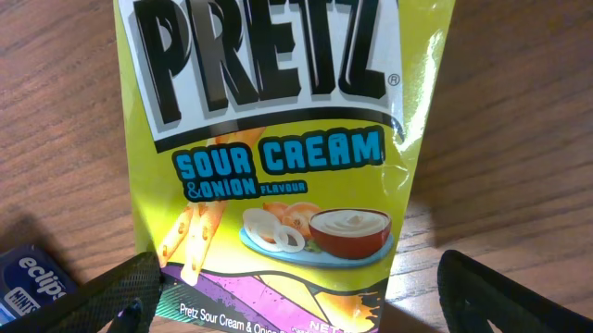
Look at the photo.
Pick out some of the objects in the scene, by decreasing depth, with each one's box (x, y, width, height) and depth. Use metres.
- dark blue eclipse pack: [0, 245, 77, 81]; 0.122 m
- green snack bag: [114, 0, 340, 333]; 0.073 m

